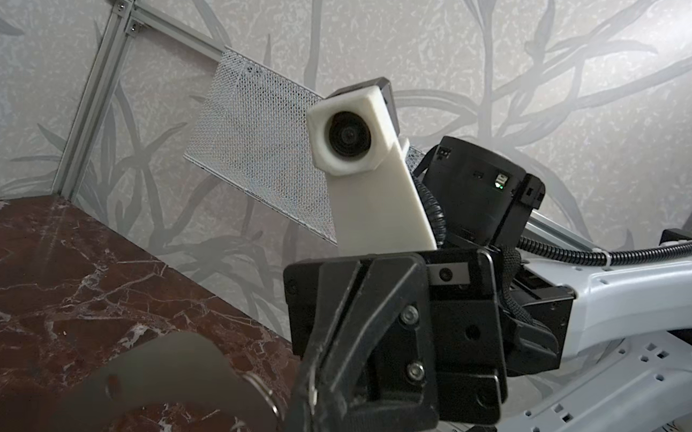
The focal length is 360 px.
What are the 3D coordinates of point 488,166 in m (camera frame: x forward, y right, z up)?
(0.229, 0.085, 0.029)

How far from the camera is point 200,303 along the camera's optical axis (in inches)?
23.13

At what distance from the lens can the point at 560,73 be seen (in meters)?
0.618

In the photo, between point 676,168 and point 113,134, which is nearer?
point 676,168

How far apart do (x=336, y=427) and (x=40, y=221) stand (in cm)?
67.9

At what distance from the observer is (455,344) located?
171 mm

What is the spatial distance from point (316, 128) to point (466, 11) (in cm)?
57.1

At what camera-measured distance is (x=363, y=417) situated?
0.390ft

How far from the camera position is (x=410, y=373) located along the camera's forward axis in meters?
0.150

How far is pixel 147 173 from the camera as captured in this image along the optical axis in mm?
688

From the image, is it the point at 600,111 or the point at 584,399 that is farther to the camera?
the point at 600,111

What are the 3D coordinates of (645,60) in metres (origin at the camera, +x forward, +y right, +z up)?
(0.608, 0.464, 0.228)

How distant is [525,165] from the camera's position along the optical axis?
639 millimetres

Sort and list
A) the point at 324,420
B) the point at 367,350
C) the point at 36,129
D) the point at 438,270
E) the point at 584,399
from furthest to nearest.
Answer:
the point at 36,129 > the point at 584,399 > the point at 438,270 > the point at 367,350 > the point at 324,420

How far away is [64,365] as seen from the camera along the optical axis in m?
0.359

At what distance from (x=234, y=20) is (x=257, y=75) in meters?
0.129

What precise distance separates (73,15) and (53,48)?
0.062m
